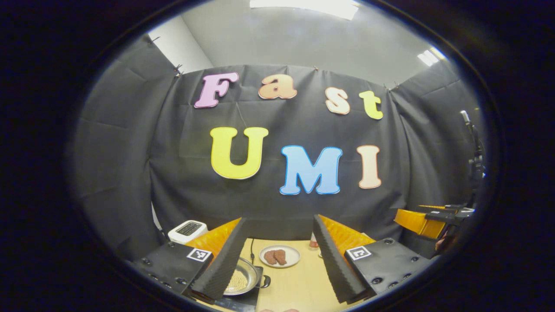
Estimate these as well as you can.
| foreground pick, the point at (189, 214) vs the plate at (279, 256) | The plate at (279, 256). |
| the point at (240, 65) z-depth | 76.4 cm. |
| farther from lens, the point at (194, 213) or the point at (278, 63) | The point at (278, 63). |
